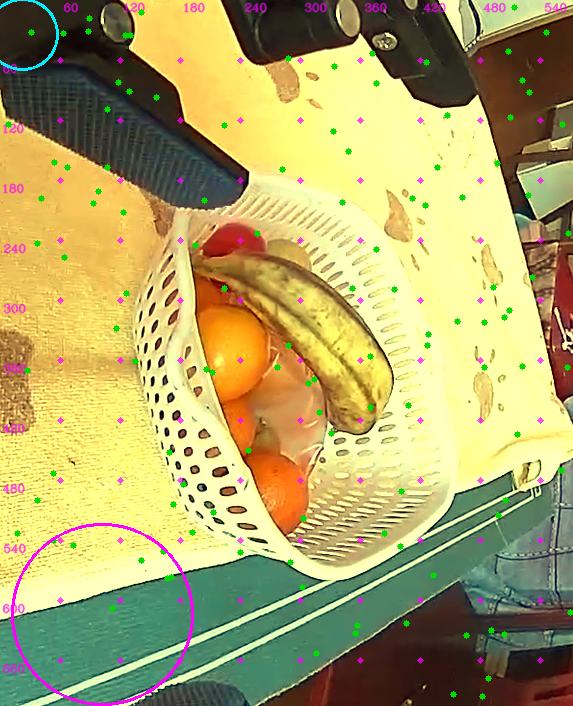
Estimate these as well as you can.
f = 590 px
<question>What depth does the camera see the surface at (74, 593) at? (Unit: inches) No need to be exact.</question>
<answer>8 in</answer>
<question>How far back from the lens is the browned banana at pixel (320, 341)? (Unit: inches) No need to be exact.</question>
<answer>8 in</answer>
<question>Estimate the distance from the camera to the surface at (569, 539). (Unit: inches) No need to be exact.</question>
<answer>40 in</answer>
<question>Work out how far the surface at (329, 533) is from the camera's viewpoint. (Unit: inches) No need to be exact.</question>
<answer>10 in</answer>
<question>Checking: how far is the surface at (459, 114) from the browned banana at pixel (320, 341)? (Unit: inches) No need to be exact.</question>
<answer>19 in</answer>
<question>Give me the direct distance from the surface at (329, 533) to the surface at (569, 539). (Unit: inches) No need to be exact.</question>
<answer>38 in</answer>
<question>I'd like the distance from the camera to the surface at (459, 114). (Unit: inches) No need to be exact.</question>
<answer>23 in</answer>
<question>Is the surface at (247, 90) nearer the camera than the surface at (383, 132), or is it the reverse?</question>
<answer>the surface at (247, 90)</answer>
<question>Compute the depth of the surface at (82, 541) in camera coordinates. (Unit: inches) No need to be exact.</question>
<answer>8 in</answer>
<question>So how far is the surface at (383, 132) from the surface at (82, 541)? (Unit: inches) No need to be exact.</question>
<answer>16 in</answer>
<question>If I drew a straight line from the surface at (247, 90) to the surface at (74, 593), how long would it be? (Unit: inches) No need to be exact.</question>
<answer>12 in</answer>
